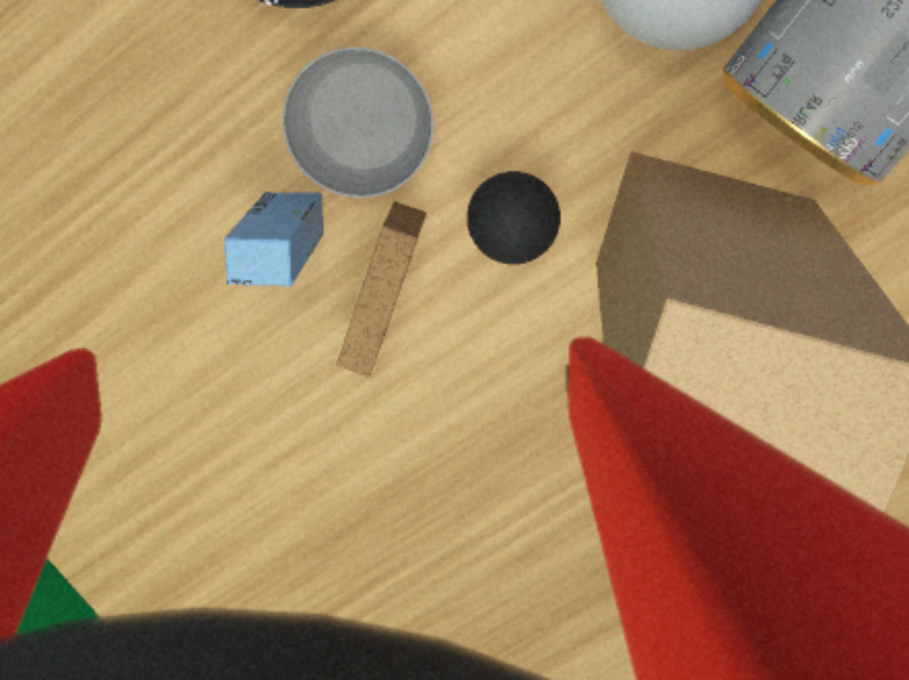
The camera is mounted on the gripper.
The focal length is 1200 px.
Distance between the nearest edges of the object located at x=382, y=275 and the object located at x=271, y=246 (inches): 1 inch
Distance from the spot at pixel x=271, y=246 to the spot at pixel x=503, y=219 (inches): 4 inches
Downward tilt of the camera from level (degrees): 67°
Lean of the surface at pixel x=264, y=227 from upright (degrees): 0°
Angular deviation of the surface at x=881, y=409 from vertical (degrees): 90°
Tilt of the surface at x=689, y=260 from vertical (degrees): 0°
